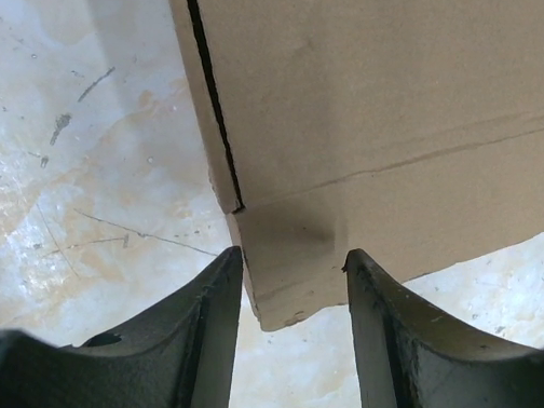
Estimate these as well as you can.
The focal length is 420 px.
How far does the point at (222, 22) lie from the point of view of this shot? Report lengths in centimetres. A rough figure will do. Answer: 12 cm
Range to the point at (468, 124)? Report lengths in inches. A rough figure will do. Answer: 6 in
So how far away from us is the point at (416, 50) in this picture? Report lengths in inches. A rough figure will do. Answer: 5 in
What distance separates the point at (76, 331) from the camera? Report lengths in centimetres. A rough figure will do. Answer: 21 cm
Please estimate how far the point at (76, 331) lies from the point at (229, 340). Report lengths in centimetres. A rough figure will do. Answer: 12 cm
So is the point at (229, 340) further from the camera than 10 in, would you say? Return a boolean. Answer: False
